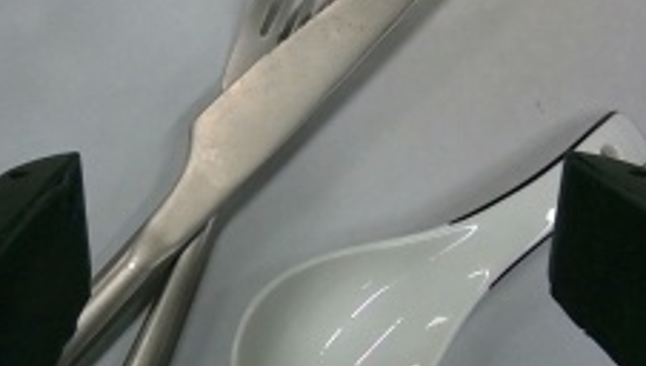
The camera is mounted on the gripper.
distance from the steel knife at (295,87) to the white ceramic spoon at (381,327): 63 millimetres.
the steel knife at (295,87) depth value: 160 millimetres.
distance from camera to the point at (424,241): 159 millimetres.
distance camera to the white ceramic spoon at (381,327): 150 millimetres.
